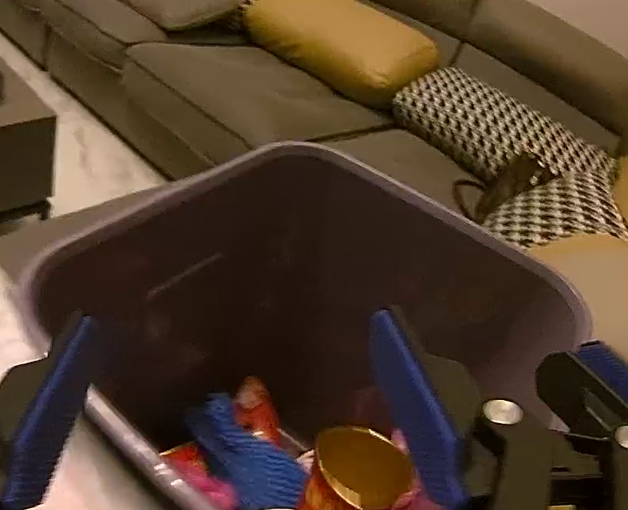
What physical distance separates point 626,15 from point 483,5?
549 millimetres

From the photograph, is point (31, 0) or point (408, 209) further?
point (31, 0)

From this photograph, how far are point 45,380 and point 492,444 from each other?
0.264ft

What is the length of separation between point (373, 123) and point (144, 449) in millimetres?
1318

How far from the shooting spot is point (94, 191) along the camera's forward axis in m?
1.269

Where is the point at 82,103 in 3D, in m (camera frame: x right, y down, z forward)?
(-0.850, -0.553, 1.591)

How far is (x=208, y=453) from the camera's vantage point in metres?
0.339

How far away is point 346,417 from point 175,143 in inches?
42.25

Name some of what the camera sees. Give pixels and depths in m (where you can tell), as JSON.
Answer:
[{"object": "red-and-gold paper cup", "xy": [350, 505]}, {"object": "sofa", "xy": [242, 90], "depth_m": 1.197}, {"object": "purple trash bin", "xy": [554, 285], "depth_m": 0.272}]

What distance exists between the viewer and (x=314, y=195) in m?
0.330

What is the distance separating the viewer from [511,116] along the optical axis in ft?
3.997

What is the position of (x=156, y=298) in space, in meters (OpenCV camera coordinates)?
(-0.090, 0.026, 0.271)

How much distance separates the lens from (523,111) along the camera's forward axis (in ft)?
4.073

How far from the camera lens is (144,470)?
141mm

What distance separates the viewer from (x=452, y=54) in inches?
60.13

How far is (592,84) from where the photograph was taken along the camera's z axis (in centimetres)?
129.8

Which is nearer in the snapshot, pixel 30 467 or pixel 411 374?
pixel 30 467

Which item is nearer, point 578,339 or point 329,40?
point 578,339
